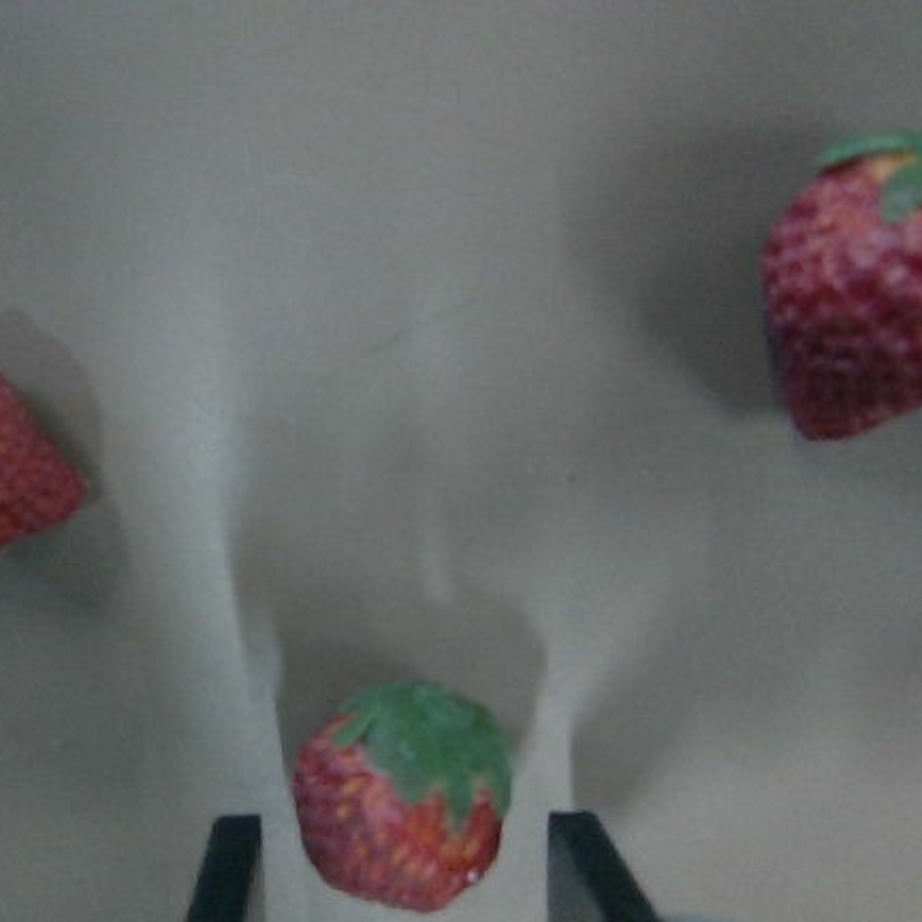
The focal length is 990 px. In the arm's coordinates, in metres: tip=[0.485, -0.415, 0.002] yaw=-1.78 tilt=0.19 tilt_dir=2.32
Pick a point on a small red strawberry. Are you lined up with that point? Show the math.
Small red strawberry: at (888, 255)
Spot straight below the gripper: (405, 856)
Gap right in the picture ≈ 0.054 m
Gap up in the picture ≈ 0.095 m
Picture right, in the arm's axes = (cos(yaw), sin(yaw)) = (cos(-1.78), sin(-1.78)) = (-0.208, -0.978)
Picture up, in the arm's axes = (-sin(yaw), cos(yaw)) = (0.978, -0.208)
Move = gap right × picture right + gap up × picture up = 0.054 × (-0.208, -0.978) + 0.095 × (0.978, -0.208) = (0.082, -0.073) m
New position = tip + move = (0.485, -0.415) + (0.082, -0.073) = (0.567, -0.488) m
Distance to move = √(0.082² + (-0.073)²) = 0.110 m
Lined up (within 0.02 m)? 0.110 ≥ 0.02, so no
